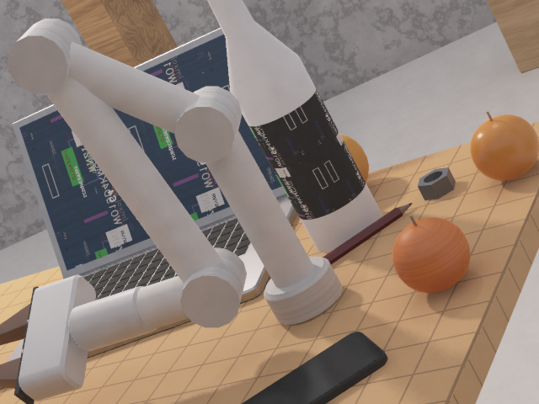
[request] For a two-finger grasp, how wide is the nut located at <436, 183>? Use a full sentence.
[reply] The nut located at <436, 183> measures 4 cm across.
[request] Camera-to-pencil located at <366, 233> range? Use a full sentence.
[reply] From where the picture was taken, the pencil located at <366, 233> is about 124 cm away.
